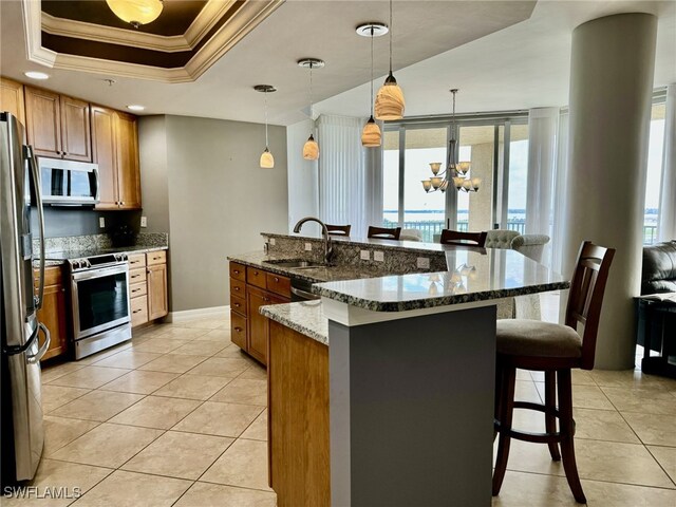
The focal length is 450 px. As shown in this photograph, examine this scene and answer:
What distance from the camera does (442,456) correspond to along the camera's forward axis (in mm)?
1508

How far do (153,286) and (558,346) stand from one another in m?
4.54

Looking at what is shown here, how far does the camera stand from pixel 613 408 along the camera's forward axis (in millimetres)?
2990

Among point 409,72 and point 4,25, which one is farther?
point 409,72

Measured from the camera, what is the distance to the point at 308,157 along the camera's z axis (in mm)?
4242

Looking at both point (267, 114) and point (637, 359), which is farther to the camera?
point (267, 114)

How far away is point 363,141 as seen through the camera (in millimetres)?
3297

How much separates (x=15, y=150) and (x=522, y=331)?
2.49 m

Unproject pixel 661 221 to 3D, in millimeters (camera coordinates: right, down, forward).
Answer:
(3938, -392, 5520)

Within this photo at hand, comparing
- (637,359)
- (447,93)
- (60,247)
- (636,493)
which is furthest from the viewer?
(447,93)

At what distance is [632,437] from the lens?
2598mm

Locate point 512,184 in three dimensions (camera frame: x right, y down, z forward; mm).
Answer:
(2827, -1119, 7340)

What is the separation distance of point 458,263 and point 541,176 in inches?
223

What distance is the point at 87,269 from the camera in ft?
13.7

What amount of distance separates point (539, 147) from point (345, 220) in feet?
10.6

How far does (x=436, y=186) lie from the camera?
250 inches

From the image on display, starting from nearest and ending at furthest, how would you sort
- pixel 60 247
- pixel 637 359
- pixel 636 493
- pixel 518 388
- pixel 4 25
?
pixel 636 493
pixel 4 25
pixel 518 388
pixel 637 359
pixel 60 247

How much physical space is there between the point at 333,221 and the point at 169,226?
2.88 m

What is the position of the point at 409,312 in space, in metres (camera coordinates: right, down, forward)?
(0.21, 0.17, 1.34)

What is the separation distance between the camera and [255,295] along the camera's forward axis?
3.83 m

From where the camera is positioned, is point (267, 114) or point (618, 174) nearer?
point (618, 174)

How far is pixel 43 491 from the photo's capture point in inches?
85.2

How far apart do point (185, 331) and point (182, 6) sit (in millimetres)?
3276
